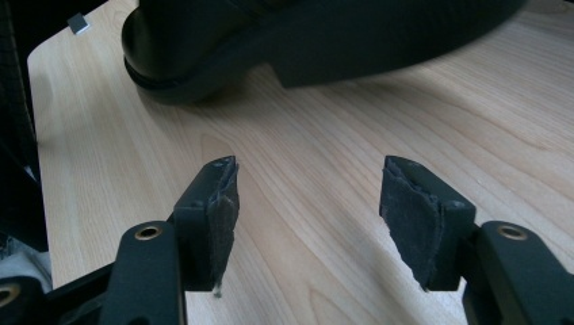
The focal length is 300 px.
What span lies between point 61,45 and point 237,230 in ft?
1.20

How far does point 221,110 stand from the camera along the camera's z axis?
8.55 inches

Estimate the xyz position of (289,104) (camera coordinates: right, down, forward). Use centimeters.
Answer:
(0.2, -3.9, 20.1)

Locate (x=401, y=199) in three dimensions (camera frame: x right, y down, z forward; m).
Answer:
(0.032, 0.011, 0.083)

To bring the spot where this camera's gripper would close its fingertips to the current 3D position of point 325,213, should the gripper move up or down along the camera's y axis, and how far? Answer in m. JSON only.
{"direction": "down", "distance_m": 0.020}

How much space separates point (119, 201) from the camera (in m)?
0.20

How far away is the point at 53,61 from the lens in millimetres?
342

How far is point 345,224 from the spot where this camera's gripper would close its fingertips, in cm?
4.8

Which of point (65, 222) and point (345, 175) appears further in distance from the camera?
point (65, 222)

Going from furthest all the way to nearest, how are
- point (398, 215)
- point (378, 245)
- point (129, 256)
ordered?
point (378, 245), point (398, 215), point (129, 256)

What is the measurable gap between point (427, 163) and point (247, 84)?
0.14 m

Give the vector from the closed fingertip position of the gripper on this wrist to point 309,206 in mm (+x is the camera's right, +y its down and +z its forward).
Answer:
(4, 17, 46)

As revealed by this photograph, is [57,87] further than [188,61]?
Yes

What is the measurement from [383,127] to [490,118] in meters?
0.05

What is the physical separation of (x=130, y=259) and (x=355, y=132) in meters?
0.14

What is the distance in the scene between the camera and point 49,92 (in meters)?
0.31

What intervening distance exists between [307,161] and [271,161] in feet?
0.07

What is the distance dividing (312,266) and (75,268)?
0.15m

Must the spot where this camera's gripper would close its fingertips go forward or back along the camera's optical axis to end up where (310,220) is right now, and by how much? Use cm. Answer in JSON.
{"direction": "forward", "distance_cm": 4.1}

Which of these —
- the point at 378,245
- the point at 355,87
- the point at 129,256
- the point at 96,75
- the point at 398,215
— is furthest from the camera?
the point at 96,75

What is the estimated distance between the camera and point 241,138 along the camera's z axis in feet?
0.65

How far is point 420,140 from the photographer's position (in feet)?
0.52

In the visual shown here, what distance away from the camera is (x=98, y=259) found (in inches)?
7.05

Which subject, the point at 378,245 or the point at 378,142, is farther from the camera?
the point at 378,142

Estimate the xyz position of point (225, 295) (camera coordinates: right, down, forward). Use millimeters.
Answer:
(-30, 66, 146)

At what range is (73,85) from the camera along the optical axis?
0.30 meters

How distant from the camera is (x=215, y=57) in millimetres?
163
